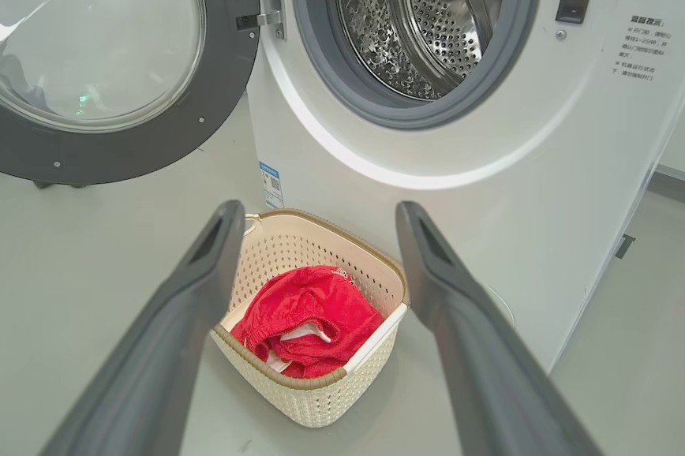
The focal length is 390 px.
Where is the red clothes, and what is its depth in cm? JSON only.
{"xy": [306, 319], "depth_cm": 47.6}
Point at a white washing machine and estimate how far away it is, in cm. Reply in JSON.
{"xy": [431, 131], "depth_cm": 46.1}
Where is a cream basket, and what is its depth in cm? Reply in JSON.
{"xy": [306, 390], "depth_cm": 37.9}
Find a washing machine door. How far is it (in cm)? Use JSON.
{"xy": [44, 35], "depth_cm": 42.2}
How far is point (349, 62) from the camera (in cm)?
53.8
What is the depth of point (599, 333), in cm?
54.8
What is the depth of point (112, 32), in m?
0.458
